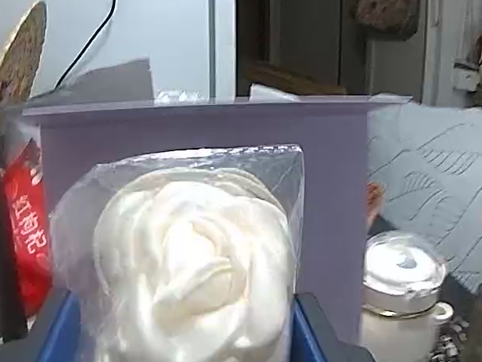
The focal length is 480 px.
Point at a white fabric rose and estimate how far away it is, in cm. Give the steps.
Position in the image: (194, 256)
Opposite edges: (102, 287), (293, 287)
Size in the image = 293 - 102 = 191 px
Actual size ≈ 4.3 cm
Depth = focal length × actual size / size in the image = 480 × 4.3 / 191 = 10.8 cm
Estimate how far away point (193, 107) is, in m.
0.27
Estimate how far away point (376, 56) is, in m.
2.28
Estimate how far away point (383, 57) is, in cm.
221.6
